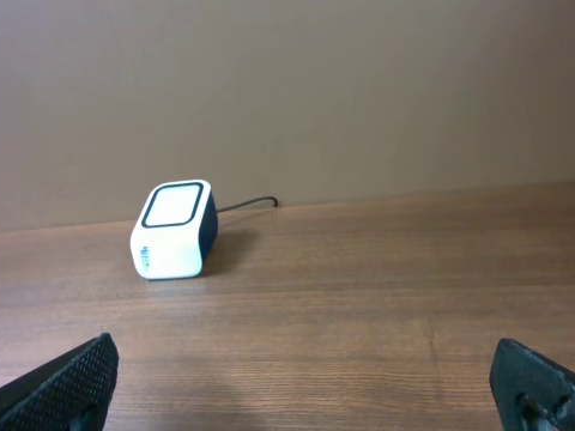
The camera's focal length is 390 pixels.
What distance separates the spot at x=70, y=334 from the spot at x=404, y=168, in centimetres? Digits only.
49.8
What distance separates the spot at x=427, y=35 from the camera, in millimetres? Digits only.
516
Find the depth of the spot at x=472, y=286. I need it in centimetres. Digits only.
39.3
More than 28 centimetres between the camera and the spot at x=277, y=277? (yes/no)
yes
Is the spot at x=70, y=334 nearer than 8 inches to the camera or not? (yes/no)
no
